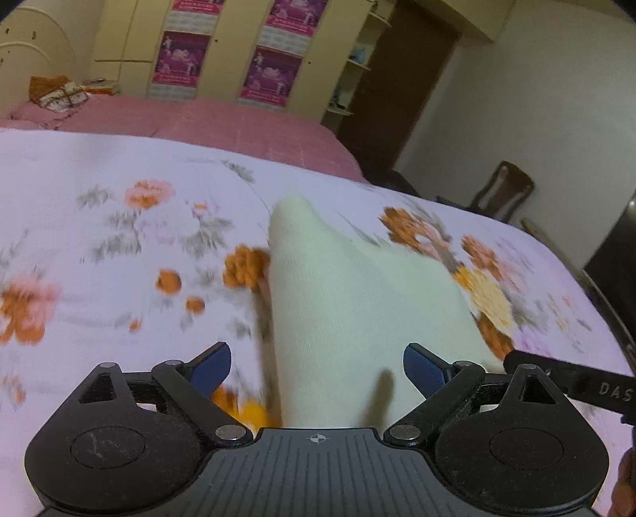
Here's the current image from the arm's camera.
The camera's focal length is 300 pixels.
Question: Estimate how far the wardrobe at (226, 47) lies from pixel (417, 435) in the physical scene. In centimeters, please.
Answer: Best guess: 245.5 cm.

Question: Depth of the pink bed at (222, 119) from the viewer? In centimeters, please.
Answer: Approximately 132.0 cm.

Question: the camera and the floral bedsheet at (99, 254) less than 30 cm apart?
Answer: Yes.

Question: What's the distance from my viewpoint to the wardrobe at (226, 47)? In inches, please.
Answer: About 65.1 in from the camera.

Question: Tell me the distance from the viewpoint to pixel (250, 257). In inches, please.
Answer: Looks like 10.5 in.

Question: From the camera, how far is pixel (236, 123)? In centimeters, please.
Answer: 133.1 cm, roughly.

